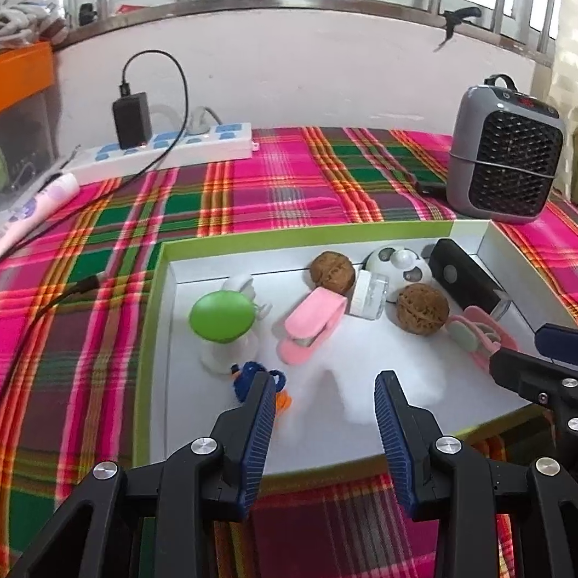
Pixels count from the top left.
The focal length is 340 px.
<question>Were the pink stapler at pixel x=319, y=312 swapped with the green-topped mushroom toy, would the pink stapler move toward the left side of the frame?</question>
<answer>yes</answer>
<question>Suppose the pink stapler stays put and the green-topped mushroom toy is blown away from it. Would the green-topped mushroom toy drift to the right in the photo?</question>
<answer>no</answer>
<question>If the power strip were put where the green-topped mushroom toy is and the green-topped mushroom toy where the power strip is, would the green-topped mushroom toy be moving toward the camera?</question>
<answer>no</answer>
